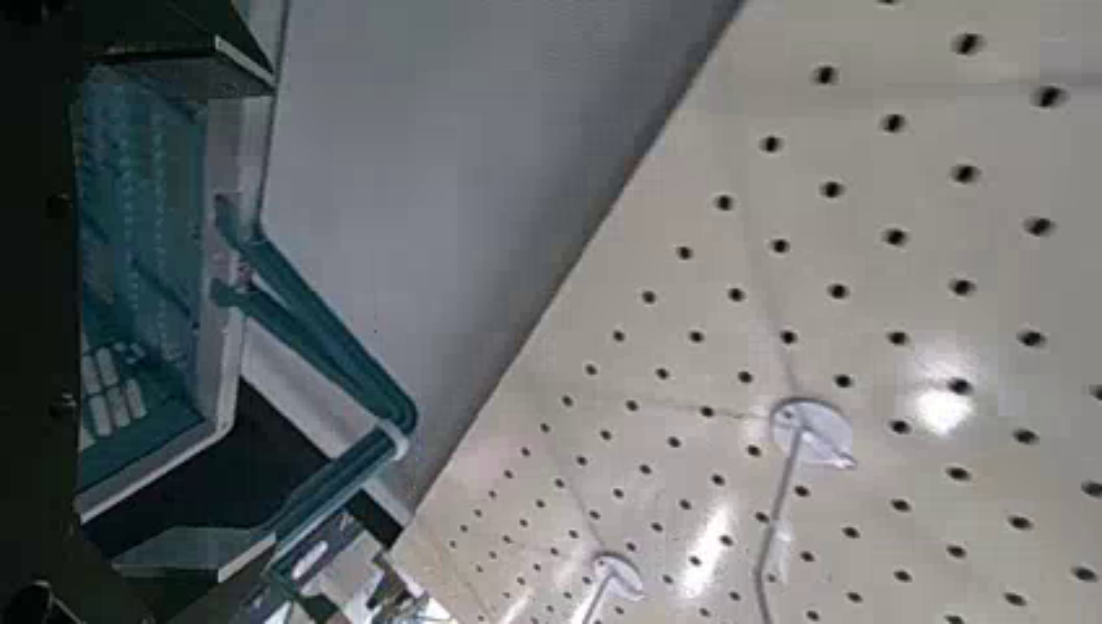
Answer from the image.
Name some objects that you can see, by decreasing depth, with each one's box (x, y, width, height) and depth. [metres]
- white pegboard hook: [582, 554, 63, 70]; 0.359 m
- white pegboard hook: [754, 398, 104, 226]; 0.251 m
- white pegboard: [395, 0, 707, 624]; 0.207 m

